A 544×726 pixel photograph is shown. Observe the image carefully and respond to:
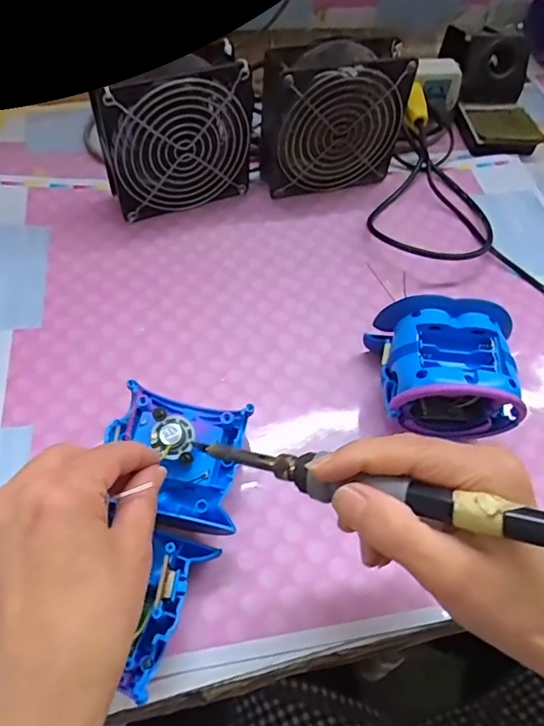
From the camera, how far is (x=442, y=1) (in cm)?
61.3

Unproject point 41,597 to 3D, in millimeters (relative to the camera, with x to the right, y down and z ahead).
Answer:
(-83, 84, 187)

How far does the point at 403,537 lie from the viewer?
20.9 cm

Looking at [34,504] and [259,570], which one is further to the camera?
[259,570]

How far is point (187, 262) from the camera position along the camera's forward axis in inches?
17.30

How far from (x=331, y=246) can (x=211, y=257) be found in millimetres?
105

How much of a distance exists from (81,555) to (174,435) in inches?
4.38

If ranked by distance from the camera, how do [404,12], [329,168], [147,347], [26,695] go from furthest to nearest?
[404,12]
[329,168]
[147,347]
[26,695]

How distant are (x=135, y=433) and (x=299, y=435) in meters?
0.109

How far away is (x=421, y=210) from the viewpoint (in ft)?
1.620

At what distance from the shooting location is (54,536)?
0.194 m

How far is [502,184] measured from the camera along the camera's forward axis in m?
0.522

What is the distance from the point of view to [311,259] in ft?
1.470

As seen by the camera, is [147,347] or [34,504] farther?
[147,347]

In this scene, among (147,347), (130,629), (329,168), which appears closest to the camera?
(130,629)

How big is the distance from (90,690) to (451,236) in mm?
442

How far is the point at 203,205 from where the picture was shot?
0.482 meters

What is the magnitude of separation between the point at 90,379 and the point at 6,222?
17.5 cm

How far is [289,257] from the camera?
1.475ft

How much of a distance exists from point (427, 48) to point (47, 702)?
2.462 feet

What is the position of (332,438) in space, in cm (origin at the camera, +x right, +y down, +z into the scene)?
(4.1, 5.1, 35.8)

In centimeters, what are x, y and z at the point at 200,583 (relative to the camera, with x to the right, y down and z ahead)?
(-4.1, 12.6, 29.8)

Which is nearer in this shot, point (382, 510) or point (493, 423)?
point (382, 510)
